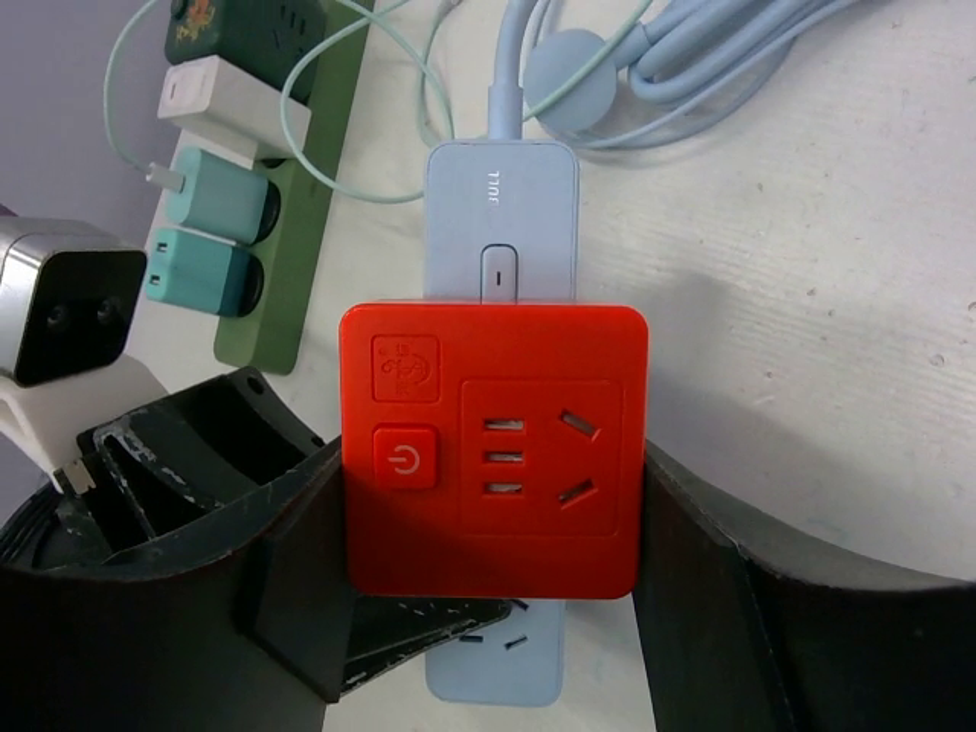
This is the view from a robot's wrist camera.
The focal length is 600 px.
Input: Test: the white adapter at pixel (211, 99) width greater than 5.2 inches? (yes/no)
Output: No.
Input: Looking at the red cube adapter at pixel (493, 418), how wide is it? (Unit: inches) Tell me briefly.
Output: Something like 2.3 inches.
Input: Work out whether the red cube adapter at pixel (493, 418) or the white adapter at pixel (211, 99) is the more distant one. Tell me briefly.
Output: Looks like the white adapter.
